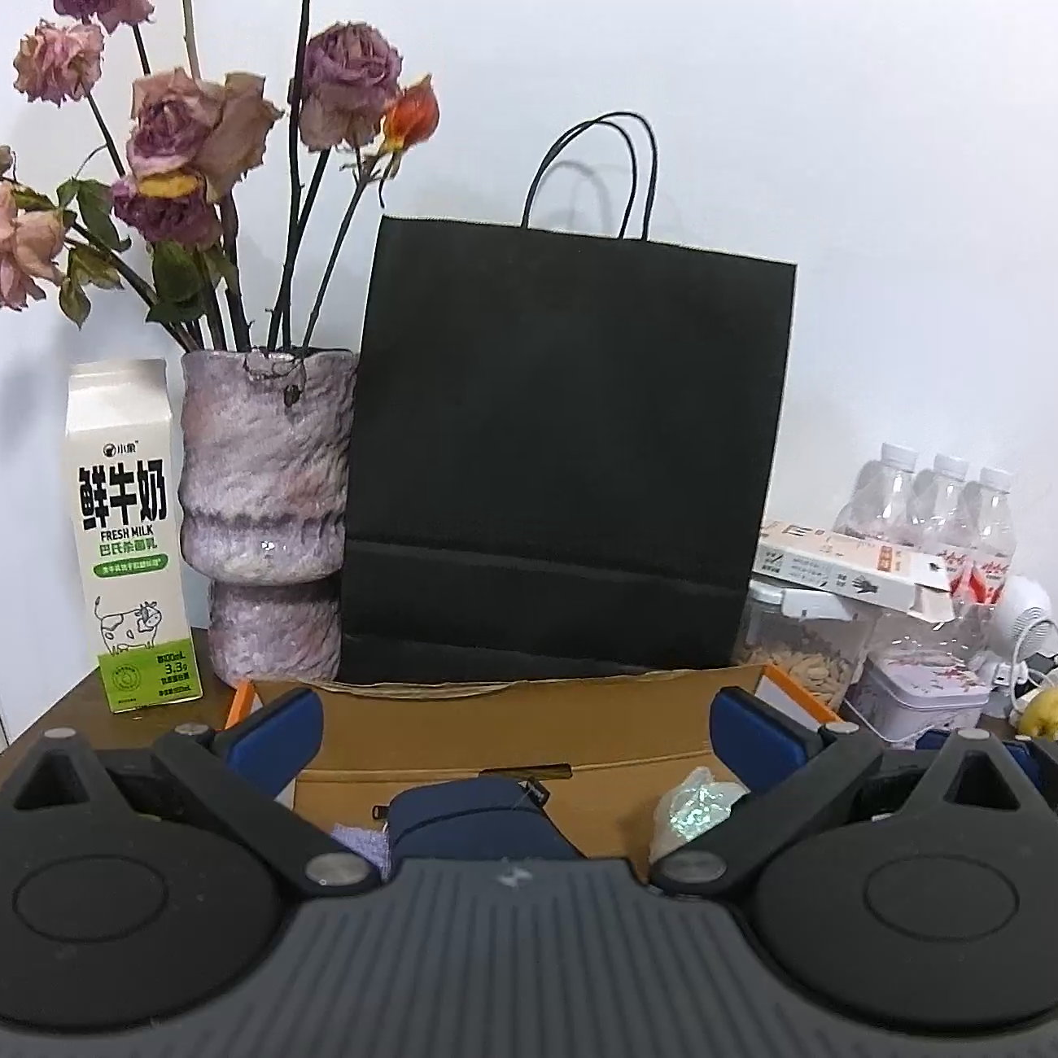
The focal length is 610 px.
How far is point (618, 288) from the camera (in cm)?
32.4
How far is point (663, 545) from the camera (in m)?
0.36
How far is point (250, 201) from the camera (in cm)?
40.4
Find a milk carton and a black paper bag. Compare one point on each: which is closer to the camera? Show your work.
Milk carton: pixel (120, 413), depth ≈ 31.1 cm
Black paper bag: pixel (567, 413), depth ≈ 34.4 cm
Depths: 31.1 < 34.4
Closer to the camera: milk carton
